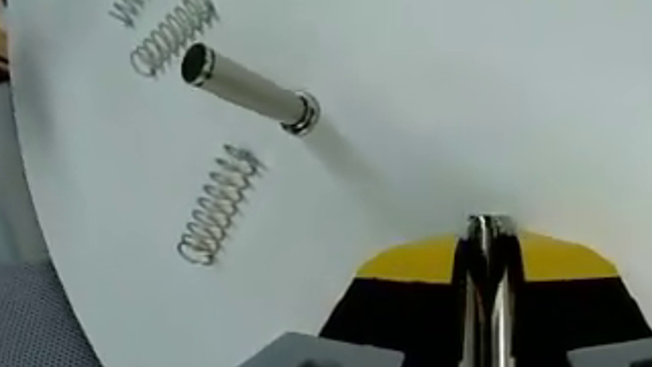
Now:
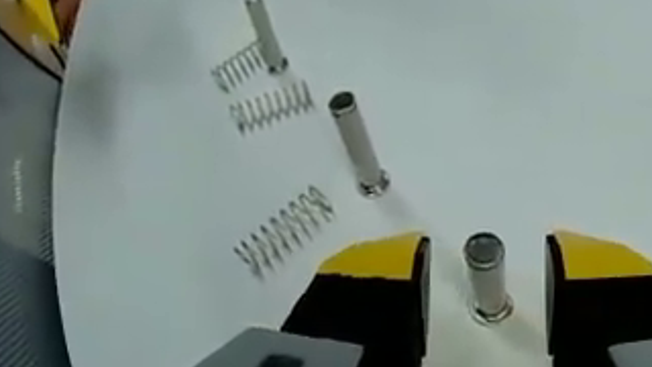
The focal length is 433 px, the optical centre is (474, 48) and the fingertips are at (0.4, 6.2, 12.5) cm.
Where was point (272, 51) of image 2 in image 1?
out of view
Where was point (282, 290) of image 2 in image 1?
[239, 283]
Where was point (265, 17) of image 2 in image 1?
out of view
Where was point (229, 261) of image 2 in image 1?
[182, 258]
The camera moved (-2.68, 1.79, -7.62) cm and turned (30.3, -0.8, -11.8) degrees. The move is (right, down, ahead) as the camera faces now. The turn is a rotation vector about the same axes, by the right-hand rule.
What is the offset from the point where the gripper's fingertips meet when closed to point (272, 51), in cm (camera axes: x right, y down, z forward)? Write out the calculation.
In image 1: out of view, so can't triangulate
Depth by eye ≈ 26.5 cm
Right of the camera ≈ -13.5 cm
Down from the camera ≈ 0.2 cm
From the fingertips = (right, down, depth) − fingertips = (-13.5, 0.2, 26.5) − (0.4, 6.2, 12.5) = (-13.9, -6.0, 14.0) cm
Between the fingers? no
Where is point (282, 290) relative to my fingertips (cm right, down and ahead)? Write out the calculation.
In image 1: (239, 283)
Lens distortion: significant, but it mostly cancels in the depth
Without the rotation = (239, 283) rotated by (-30.3, 0.8, 11.8) degrees = (6, 638)
Parallax in y = 638 − 290 = 348 px
Pixels from centre = 638 − 48 = 590 px
Depth = (focal length × move down − pixels from centre × move ahead) / parallax = (433 × 1.79 − 590 × (-7.62)) / 348 = (775.07 − (-4495.8)) / 348 = 5270.87 / 348 = 15.1 cm
Right of the camera ≈ -8.2 cm
Down from the camera ≈ 10.3 cm
From the fingertips = (right, down, depth) − fingertips = (-8.2, 10.3, 15.1) − (0.4, 6.2, 12.5) = (-8.6, 4.1, 2.6) cm
Between the fingers? no
